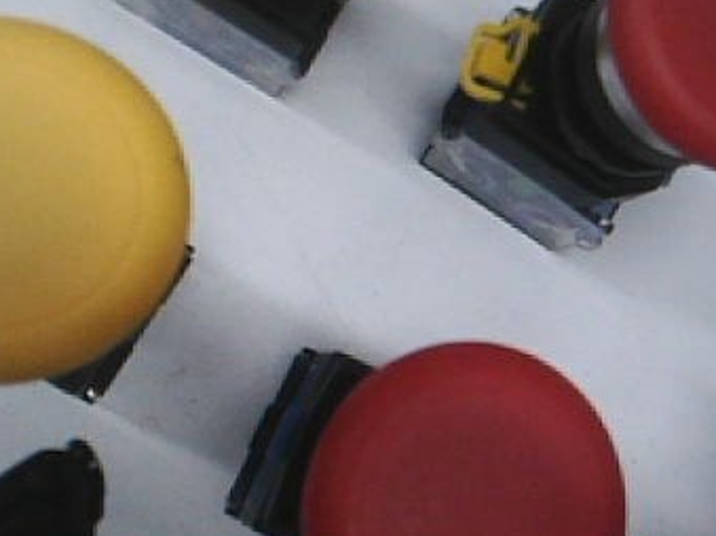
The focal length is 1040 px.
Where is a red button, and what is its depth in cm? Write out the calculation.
Pixel: (465, 477)
Opposite edges: (305, 515), (624, 515)
Size in the image = 624 - 305 = 319 px
Physical size ≈ 3.8 cm
Distance from the camera = focal length · physical size / size in the image = 1040 · 3.8 / 319 = 12.4 cm
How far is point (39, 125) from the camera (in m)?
0.109
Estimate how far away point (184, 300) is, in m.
0.186
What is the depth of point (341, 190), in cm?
19.7
